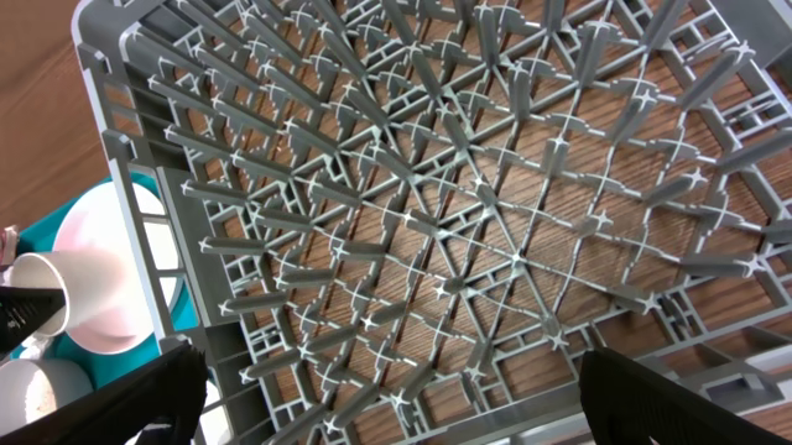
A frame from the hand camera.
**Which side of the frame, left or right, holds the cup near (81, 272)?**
left

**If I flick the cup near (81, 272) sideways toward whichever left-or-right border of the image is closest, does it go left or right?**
left

